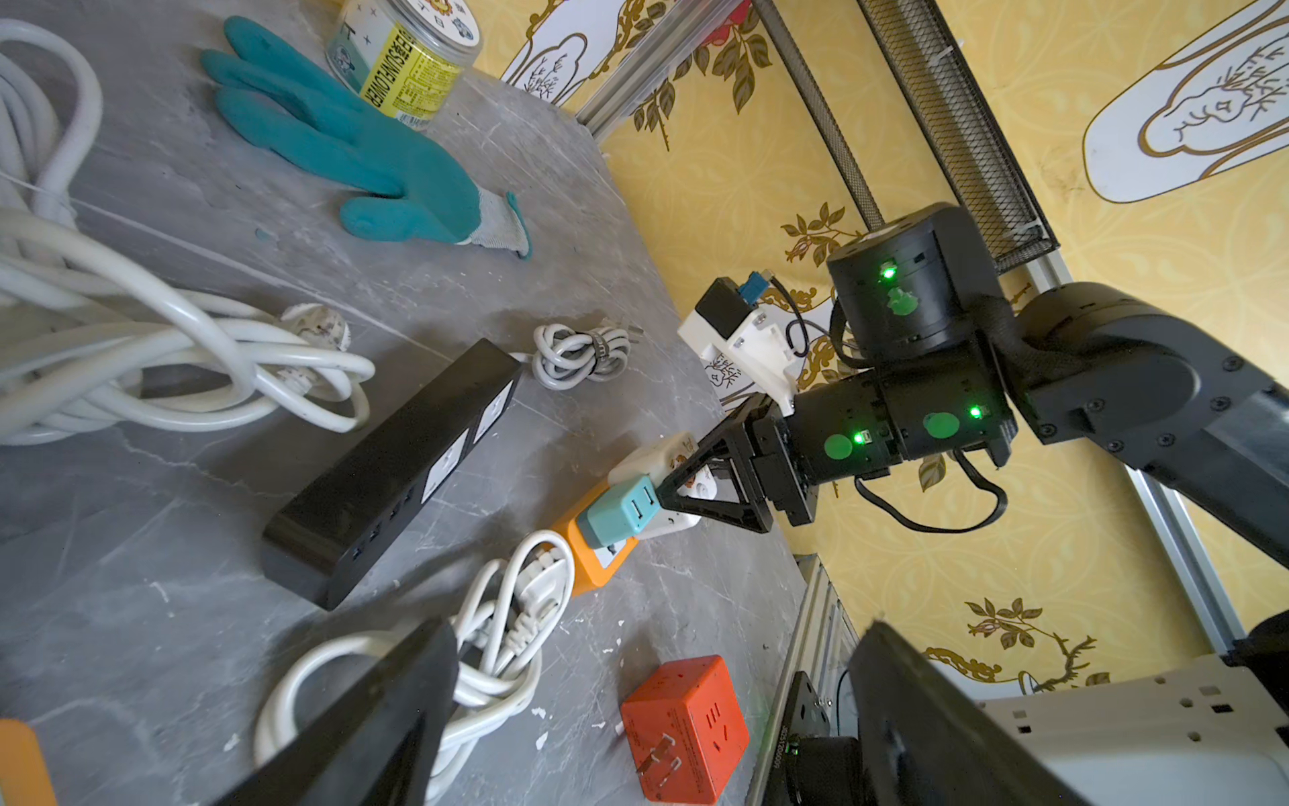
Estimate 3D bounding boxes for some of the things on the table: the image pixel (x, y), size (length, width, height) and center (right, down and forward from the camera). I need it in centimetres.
- black power strip: [319, 546], [14.9, 4.1, 5.5], [-12.9, 2.6, 24.6] cm

